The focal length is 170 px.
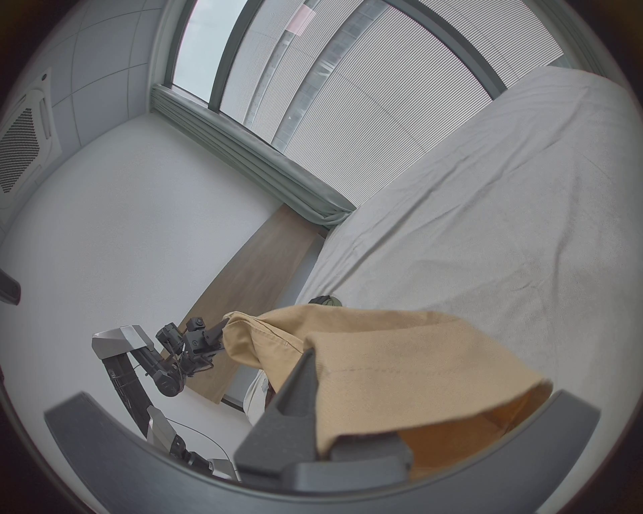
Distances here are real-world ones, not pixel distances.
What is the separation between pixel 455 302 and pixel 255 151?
4.888 ft

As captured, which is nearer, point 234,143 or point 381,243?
point 381,243

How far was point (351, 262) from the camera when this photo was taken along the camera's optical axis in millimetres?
759

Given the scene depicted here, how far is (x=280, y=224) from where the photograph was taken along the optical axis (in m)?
1.328

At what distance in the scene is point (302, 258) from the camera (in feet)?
4.335

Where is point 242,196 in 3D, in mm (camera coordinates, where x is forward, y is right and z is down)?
(1293, -633, -486)

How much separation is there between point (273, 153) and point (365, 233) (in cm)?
97.1

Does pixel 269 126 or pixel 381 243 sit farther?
pixel 269 126

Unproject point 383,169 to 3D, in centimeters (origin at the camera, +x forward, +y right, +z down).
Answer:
(110.1, 44.0, -61.2)

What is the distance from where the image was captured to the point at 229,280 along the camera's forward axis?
0.972 metres

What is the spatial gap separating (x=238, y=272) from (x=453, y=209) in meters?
1.102

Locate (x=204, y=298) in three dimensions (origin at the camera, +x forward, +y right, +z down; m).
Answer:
(0.859, -0.661, 0.235)

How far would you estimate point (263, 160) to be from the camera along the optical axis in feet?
4.002

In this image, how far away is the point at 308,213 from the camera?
1377mm

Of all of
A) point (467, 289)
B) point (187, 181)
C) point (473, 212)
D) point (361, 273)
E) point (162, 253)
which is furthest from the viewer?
point (187, 181)

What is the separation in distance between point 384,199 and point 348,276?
516mm

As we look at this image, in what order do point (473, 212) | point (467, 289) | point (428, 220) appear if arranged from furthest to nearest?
point (428, 220)
point (473, 212)
point (467, 289)

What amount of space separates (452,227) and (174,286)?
1276 millimetres

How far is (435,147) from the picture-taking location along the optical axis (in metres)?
0.753

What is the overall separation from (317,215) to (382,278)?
0.975 metres

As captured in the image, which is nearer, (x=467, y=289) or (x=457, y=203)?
(x=467, y=289)

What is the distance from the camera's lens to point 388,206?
80.2 centimetres

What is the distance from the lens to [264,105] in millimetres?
1016
